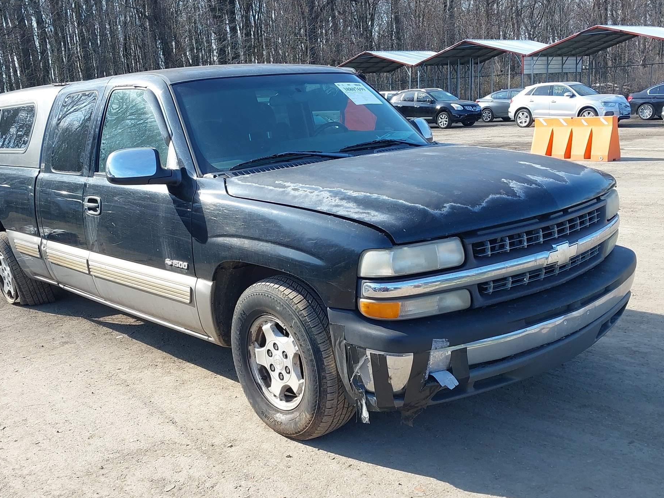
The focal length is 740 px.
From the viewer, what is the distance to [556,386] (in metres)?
4.42

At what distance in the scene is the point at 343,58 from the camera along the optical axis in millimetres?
44095

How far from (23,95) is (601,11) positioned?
50125 mm

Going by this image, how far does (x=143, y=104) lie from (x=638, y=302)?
4.11 m

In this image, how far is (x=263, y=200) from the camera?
378 cm

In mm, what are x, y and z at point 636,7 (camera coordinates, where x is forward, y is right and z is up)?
(48006, 19466, 15437)

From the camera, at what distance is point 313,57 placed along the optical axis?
1689 inches

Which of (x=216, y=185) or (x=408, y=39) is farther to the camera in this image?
(x=408, y=39)

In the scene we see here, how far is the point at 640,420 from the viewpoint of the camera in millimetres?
3925

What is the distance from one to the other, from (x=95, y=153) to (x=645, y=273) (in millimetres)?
4928

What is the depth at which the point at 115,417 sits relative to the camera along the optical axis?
433cm

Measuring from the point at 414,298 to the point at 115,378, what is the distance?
2.56 m

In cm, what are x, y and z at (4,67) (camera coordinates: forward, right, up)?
(3890, -1725, 955)

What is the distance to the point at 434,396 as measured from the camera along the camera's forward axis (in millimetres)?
3381

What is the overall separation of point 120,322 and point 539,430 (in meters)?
3.76

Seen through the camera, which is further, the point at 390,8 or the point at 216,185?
the point at 390,8

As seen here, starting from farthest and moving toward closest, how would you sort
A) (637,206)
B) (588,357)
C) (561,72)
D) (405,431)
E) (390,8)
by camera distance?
(390,8) → (561,72) → (637,206) → (588,357) → (405,431)

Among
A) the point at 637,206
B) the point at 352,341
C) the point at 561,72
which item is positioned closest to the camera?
the point at 352,341

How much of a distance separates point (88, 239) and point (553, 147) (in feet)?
44.7

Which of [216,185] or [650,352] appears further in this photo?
[650,352]

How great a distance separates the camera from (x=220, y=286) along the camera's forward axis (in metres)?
4.14

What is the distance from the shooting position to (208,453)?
385 centimetres

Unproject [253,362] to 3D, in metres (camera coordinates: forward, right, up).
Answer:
(4.02, -0.43, -0.62)
